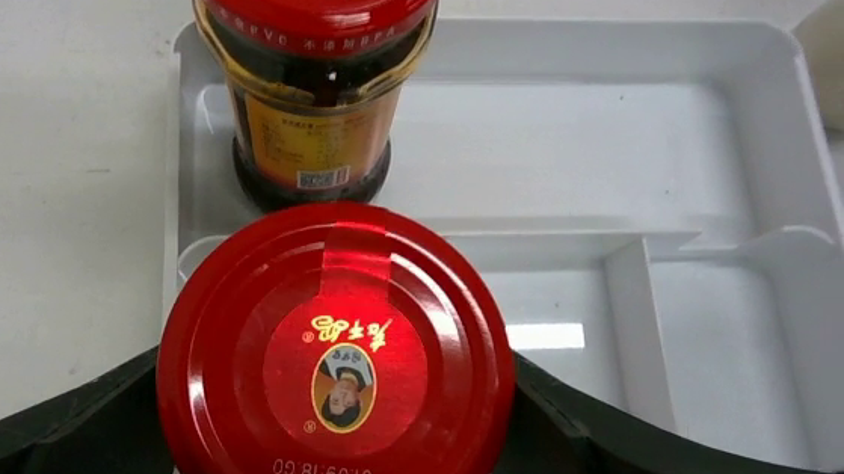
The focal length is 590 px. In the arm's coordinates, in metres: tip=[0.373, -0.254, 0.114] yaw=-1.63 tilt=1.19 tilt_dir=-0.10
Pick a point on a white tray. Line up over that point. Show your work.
White tray: pixel (557, 30)
Spot straight below the gripper: (331, 353)
Gap right in the image ≈ 0.101 m
Gap up in the image ≈ 0.153 m
Image right, in the arm's axes = (cos(yaw), sin(yaw)) = (cos(-1.63), sin(-1.63)) = (-0.059, -0.998)
Image up, in the arm's axes = (-sin(yaw), cos(yaw)) = (0.998, -0.059)
Move = gap right × image right + gap up × image up = 0.101 × (-0.059, -0.998) + 0.153 × (0.998, -0.059) = (0.147, -0.110) m
New position = tip + move = (0.373, -0.254) + (0.147, -0.110) = (0.520, -0.364) m
Distance to move = √(0.147² + (-0.110)²) = 0.184 m
Already lined up (within 0.02 m)? 0.184 ≥ 0.02, so no
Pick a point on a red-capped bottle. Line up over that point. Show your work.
Red-capped bottle: pixel (334, 370)
Spot straight below the gripper: (331, 353)
Gap right in the image ≈ -0.003 m
Gap up in the image ≈ -0.012 m
Image right, in the arm's axes = (cos(yaw), sin(yaw)) = (cos(-1.63), sin(-1.63)) = (-0.059, -0.998)
Image up, in the arm's axes = (-sin(yaw), cos(yaw)) = (0.998, -0.059)
Move = gap right × image right + gap up × image up = -0.003 × (-0.059, -0.998) + (-0.012) × (0.998, -0.059) = (-0.012, 0.004) m
New position = tip + move = (0.373, -0.254) + (-0.012, 0.004) = (0.361, -0.250) m
Distance to move = √((-0.012)² + 0.004²) = 0.013 m
Already lined up (within 0.02 m)? 0.013 < 0.02, so yes
